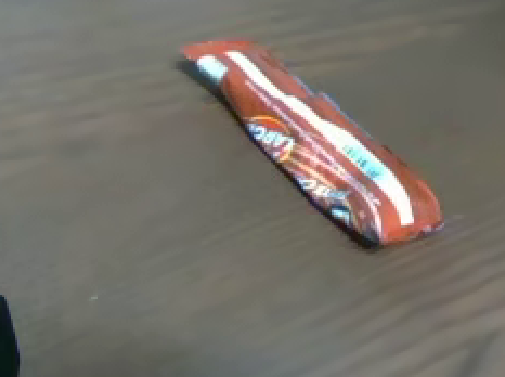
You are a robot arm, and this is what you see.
the packet near column 363, row 185 width (real) - 4.2 cm.
